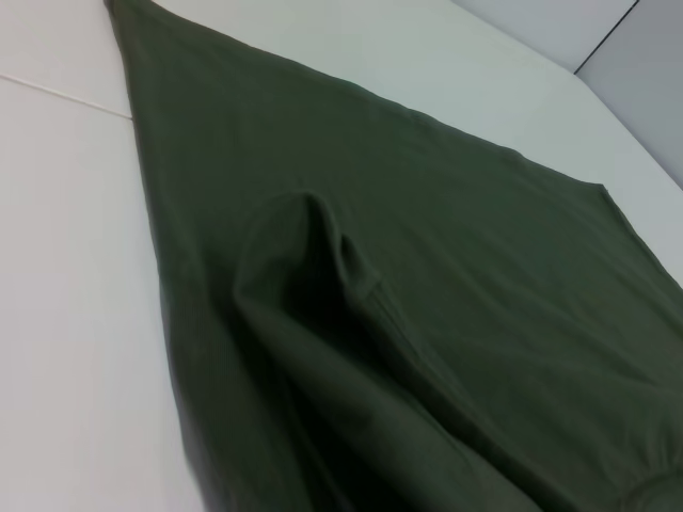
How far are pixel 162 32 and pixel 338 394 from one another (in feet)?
0.85

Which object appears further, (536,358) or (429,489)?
(536,358)

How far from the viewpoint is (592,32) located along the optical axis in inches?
42.40

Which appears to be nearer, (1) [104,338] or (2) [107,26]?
(1) [104,338]

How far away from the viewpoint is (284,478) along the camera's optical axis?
0.707ft

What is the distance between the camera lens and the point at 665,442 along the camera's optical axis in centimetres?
37.2

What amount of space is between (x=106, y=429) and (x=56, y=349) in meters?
0.03

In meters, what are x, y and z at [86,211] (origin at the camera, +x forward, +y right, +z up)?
(0.257, -0.097, 0.019)

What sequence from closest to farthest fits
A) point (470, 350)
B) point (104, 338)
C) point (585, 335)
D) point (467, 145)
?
point (104, 338) < point (470, 350) < point (585, 335) < point (467, 145)

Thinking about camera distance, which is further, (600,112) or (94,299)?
(600,112)

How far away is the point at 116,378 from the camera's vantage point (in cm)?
21.1

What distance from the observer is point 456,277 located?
1.245ft

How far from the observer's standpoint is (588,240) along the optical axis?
55.7cm

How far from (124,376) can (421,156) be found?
0.33 metres

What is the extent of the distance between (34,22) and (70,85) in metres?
0.05

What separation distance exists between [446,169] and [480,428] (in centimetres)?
25.6

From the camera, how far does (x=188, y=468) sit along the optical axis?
202 millimetres

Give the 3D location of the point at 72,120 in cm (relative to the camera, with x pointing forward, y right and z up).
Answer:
(29.3, -11.7, 6.3)

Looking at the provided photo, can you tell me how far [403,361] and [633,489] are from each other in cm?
14.1

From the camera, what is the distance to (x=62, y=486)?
178 mm

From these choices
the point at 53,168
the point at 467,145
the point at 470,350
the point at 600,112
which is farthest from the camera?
the point at 600,112

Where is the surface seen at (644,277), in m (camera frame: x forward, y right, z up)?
(0.555, 0.262, -0.015)

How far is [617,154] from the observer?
2.877 ft
